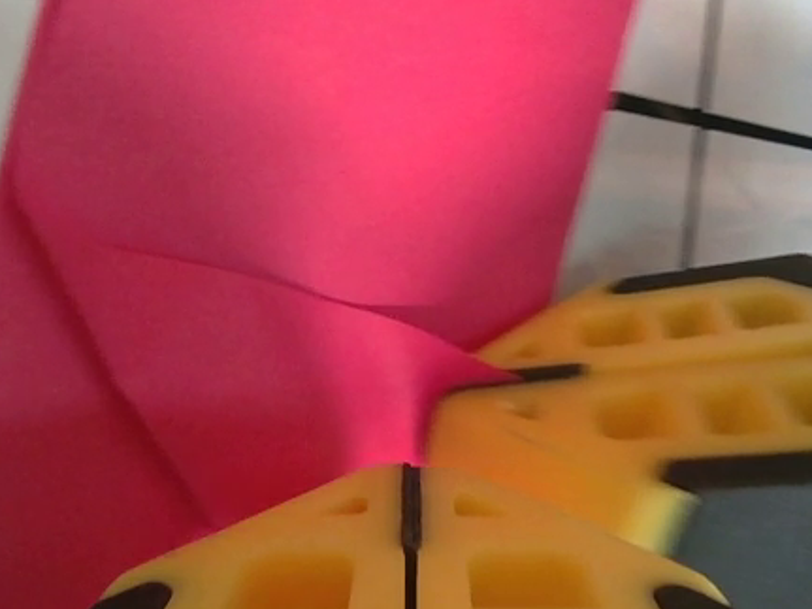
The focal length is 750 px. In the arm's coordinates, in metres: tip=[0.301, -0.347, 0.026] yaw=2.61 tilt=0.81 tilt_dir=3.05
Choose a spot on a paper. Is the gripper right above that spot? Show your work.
Paper: pixel (347, 59)
Where the gripper would land: (324, 455)
Gap right in the picture ≈ 0.006 m
Gap up in the picture ≈ 0.056 m
Picture right, in the arm's axes = (cos(yaw), sin(yaw)) = (cos(2.61), sin(2.61)) = (-0.862, 0.507)
Picture up, in the arm's axes = (-sin(yaw), cos(yaw)) = (-0.507, -0.862)
Move = gap right × picture right + gap up × picture up = 0.006 × (-0.862, 0.507) + 0.056 × (-0.507, -0.862) = (-0.034, -0.045) m
New position = tip + move = (0.301, -0.347) + (-0.034, -0.045) = (0.267, -0.392) m
Length of the move = √((-0.034)² + (-0.045)²) = 0.056 m
Lined up (within 0.02 m)? 0.056 ≥ 0.02, so no
